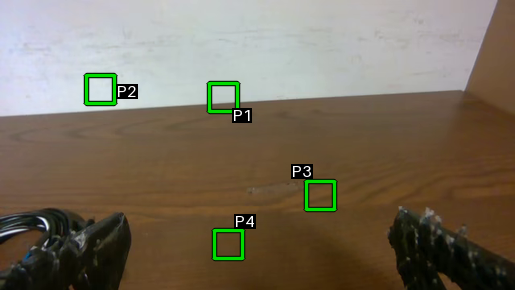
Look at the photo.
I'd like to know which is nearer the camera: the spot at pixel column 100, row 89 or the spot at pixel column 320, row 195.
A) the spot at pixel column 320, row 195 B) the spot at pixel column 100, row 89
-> A
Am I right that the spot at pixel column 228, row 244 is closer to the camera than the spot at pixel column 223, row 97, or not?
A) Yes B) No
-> A
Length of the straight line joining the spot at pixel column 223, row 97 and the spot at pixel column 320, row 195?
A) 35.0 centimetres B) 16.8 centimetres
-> A
